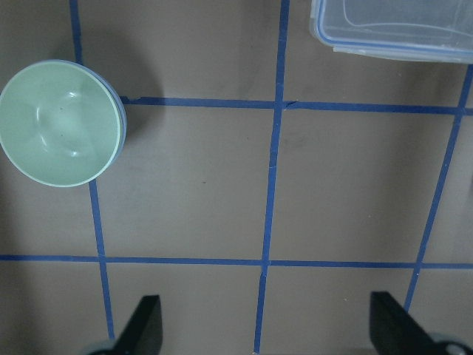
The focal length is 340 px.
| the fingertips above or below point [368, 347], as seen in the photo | above |
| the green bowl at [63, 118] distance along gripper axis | 27.6 centimetres |
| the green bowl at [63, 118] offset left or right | 22.9 centimetres left |
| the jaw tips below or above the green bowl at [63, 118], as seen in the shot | below |
